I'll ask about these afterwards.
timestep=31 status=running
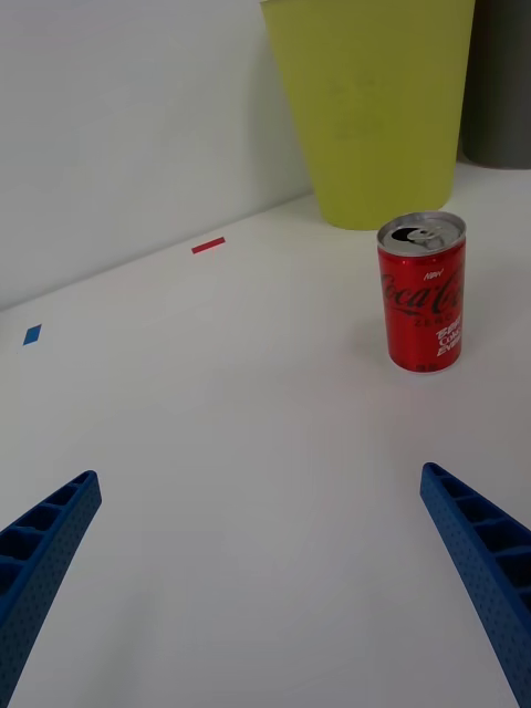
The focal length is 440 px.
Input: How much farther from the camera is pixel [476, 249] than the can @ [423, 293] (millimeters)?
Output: 144
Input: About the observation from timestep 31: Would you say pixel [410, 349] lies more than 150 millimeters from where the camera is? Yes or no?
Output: Yes.
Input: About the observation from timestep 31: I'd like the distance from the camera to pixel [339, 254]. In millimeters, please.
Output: 472
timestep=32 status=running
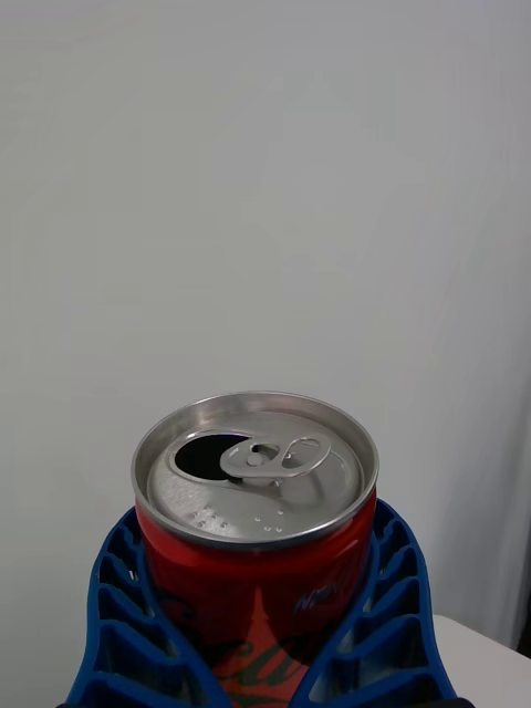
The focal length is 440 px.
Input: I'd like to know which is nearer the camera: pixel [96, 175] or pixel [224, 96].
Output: pixel [96, 175]
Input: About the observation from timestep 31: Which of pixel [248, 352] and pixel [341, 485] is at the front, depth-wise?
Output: pixel [341, 485]
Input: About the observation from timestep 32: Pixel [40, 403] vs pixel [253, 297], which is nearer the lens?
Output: pixel [40, 403]
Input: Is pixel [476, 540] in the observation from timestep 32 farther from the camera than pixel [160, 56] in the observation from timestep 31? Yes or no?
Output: Yes.
